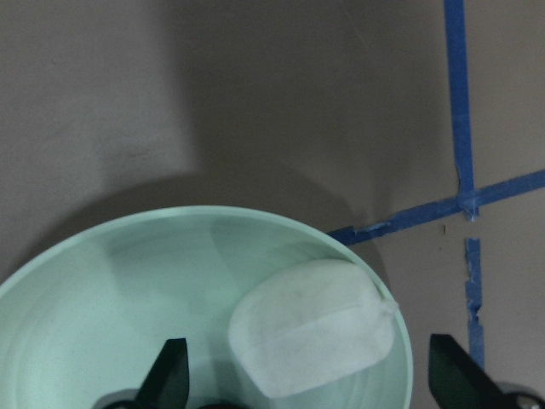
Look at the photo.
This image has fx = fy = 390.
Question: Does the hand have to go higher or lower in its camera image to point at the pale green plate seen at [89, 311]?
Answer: That's a move up.

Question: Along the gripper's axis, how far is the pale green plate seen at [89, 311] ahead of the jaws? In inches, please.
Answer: Approx. 0.3 in.

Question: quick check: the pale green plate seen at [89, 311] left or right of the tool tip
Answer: Left, judging by the image.

